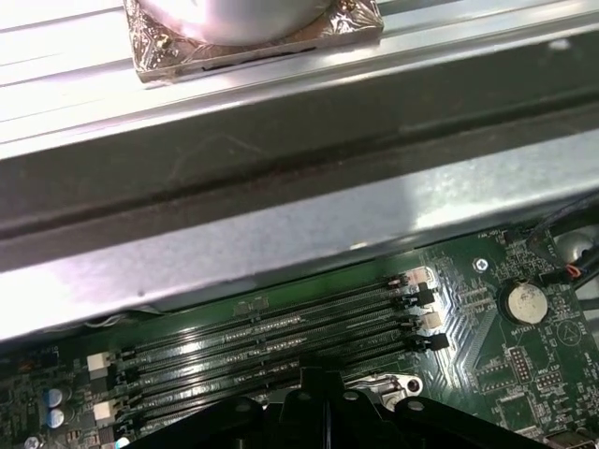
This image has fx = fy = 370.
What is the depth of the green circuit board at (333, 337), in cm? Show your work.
Real span: about 26.9 cm
Edge pixels: (55, 343), (588, 333)
Span in pixels = sqrt((588 - 55)^2 + (343 - 333)^2) = 533 px
Depth = focal length * real span / span in pixels = 370 * 26.9 / 533 = 18.7 cm
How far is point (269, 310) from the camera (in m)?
0.185
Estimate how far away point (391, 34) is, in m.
0.249
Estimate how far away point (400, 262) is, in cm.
19.2
